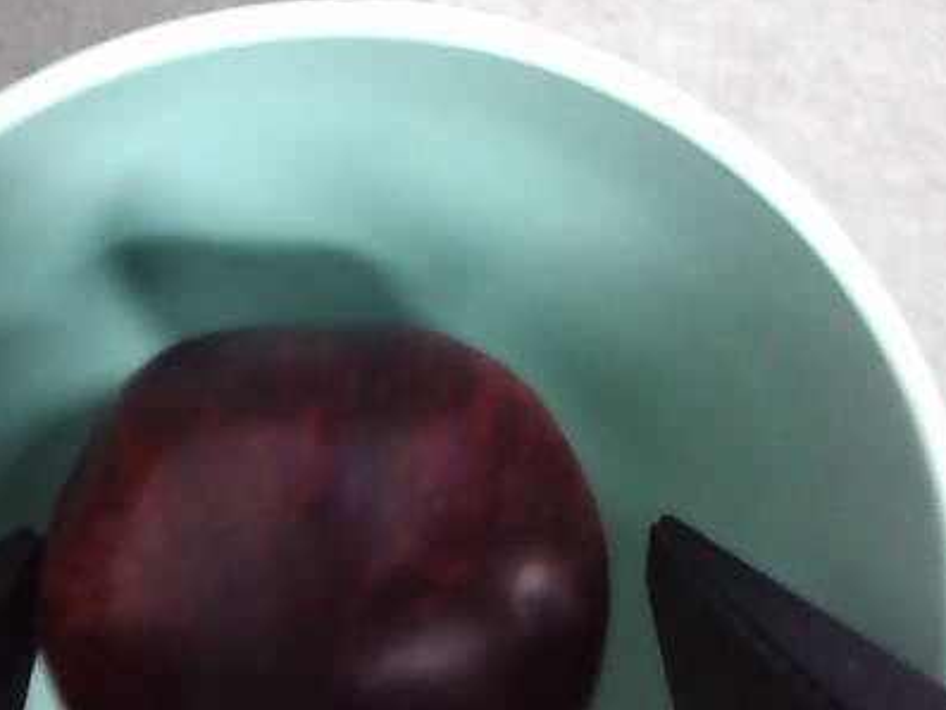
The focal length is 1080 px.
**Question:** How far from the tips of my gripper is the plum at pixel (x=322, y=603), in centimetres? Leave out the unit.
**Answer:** 3.0

